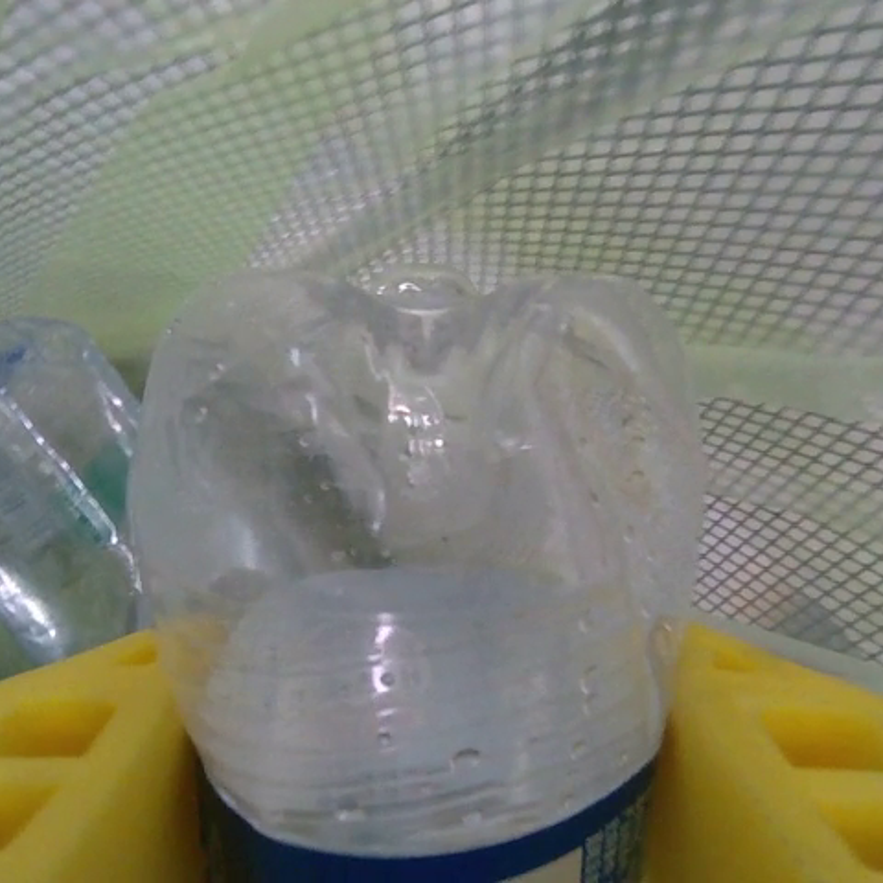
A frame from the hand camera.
Is the blue label at (604,832) left or right of the gripper, and by how much in cm? 1.5 to the right
Please report the distance between the lens and the blue label at (604,832). (Unit: cm) Digits only. 6.2
